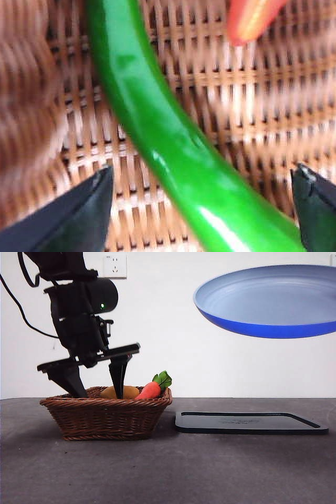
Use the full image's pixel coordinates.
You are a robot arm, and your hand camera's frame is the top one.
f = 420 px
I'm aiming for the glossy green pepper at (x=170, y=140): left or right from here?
Left, judging by the image.

